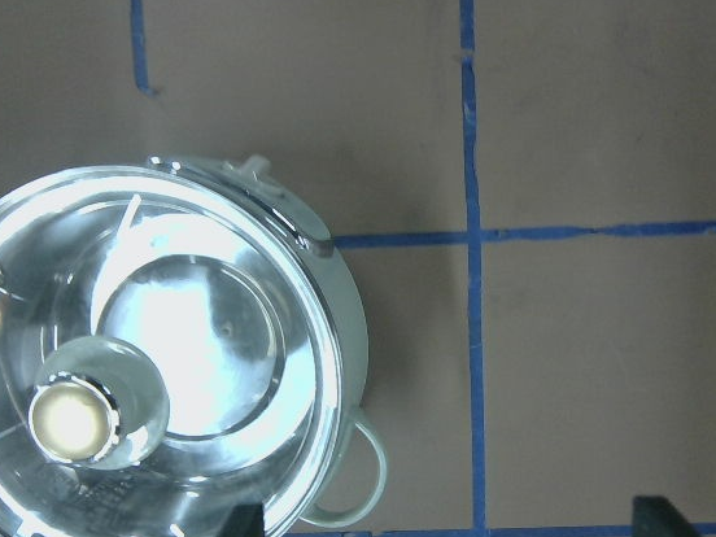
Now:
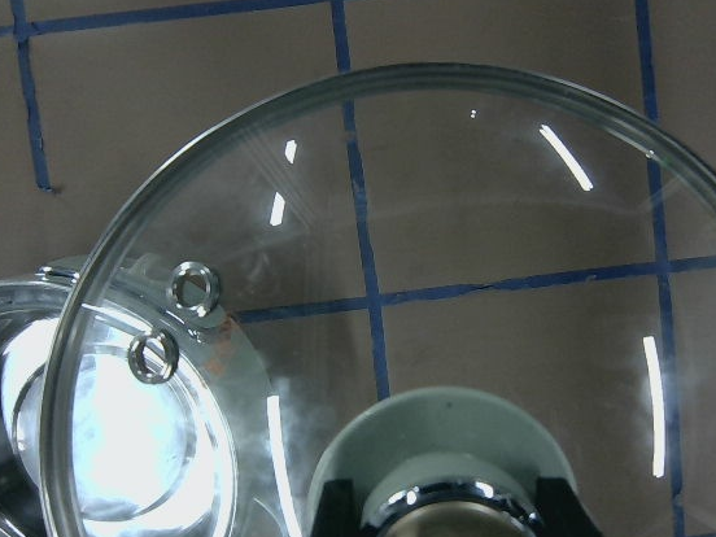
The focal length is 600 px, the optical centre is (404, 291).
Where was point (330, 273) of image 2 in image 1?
[431, 201]
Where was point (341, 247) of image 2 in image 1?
[446, 174]
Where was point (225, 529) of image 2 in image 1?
[317, 451]
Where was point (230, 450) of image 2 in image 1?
[332, 366]
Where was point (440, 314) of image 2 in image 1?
[543, 256]
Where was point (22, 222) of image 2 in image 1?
[117, 122]
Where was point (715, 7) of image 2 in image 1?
out of view
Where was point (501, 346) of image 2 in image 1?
[605, 297]
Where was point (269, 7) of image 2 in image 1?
out of view
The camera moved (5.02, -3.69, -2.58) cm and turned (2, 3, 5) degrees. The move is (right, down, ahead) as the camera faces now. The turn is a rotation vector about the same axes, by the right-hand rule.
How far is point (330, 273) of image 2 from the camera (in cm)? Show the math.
Same point in image 1: (431, 201)
Lens distortion: small
With the camera's turn undone = (431, 201) rotated by (-2, -3, -5) degrees = (393, 222)
Disparity in x = 393 - 330 = 63 px
Pixels from centre = 393 - 404 = -11 px
Depth = (focal length * move right - pixels from centre * move ahead) / disparity = (600 * 5.02 - (-11) * (-2.58)) / 63 = (3012 - 28.38) / 63 = 2983.62 / 63 = 47.4 cm
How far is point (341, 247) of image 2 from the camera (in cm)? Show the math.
Same point in image 1: (446, 174)
Lens distortion: small
With the camera's turn undone = (446, 174) rotated by (-2, -3, -5) degrees = (405, 194)
Disparity in x = 405 - 341 = 64 px
Pixels from centre = 405 - 404 = 1 px
Depth = (focal length * move right - pixels from centre * move ahead) / disparity = (600 * 5.02 - 1 * (-2.58)) / 64 = (3012 - (-2.58)) / 64 = 3014.58 / 64 = 47.1 cm
